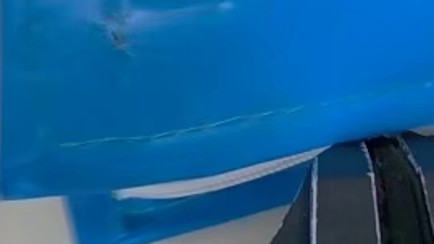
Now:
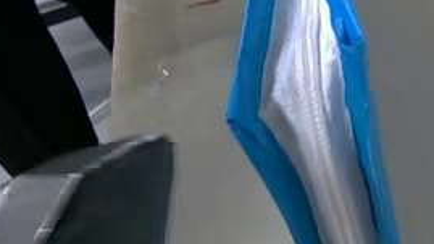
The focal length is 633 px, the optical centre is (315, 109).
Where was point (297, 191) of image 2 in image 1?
moved
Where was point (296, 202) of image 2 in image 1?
moved
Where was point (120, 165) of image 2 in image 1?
on the gripper
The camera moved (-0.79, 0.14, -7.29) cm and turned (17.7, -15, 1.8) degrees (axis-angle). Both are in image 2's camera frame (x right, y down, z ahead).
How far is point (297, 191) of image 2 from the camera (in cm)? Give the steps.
In image 1: it moved, so can't triangulate
Estimated depth ≈ 12.8 cm
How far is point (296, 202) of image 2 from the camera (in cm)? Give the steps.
In image 1: it moved, so can't triangulate
Estimated depth ≈ 12.7 cm
